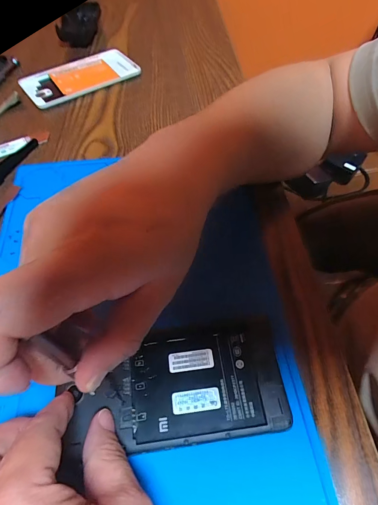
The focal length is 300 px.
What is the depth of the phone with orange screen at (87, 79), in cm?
42.0
